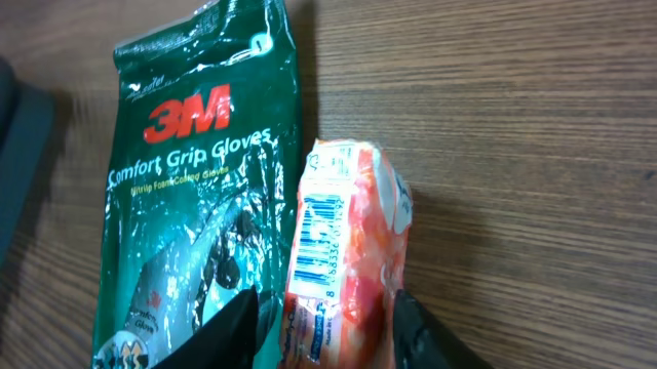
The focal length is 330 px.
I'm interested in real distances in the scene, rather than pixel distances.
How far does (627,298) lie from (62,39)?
1.535 feet

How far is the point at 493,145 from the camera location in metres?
0.135

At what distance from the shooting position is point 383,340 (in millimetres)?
93

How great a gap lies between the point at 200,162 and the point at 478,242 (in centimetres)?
13.6

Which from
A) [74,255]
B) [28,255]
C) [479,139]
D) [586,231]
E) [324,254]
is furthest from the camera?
[28,255]

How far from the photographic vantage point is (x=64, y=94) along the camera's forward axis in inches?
11.78

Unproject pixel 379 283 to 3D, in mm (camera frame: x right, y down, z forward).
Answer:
(15, 28, 92)

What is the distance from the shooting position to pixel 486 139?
13.6 centimetres

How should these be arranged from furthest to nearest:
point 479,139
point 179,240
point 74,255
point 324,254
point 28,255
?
point 28,255 > point 74,255 > point 179,240 > point 479,139 > point 324,254

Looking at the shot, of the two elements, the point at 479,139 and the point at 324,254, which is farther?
the point at 479,139

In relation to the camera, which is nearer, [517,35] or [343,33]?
[517,35]

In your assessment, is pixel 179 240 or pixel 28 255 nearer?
pixel 179 240

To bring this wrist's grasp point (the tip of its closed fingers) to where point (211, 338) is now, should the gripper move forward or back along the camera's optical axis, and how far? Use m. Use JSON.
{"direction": "back", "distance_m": 0.031}

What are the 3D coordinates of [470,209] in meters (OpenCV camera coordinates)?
(0.057, 0.010, 0.131)

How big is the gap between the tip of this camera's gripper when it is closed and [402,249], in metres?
0.033

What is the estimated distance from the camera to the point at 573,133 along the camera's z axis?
0.406ft

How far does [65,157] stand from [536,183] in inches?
12.79

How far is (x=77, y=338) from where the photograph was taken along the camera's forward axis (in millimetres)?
202

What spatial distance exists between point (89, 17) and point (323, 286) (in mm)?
379

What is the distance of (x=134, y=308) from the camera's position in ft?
0.546

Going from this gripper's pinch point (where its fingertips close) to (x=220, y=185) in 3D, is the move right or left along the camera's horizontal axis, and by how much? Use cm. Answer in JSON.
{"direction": "left", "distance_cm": 5.2}

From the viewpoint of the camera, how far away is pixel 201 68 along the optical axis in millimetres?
201

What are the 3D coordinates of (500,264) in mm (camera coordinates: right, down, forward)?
(64, 30, 122)

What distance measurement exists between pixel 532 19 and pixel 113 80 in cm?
29.4

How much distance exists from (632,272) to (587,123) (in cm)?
5.4

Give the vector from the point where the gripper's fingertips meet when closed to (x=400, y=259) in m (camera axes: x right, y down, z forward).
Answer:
(0.025, -0.010, 0.013)

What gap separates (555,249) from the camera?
116mm
